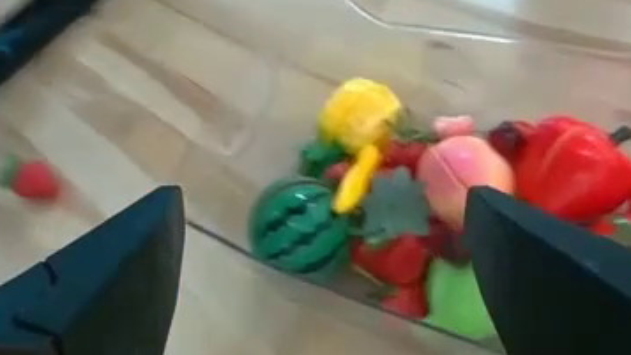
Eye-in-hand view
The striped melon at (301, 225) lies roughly 21.5 cm from the fingertips.
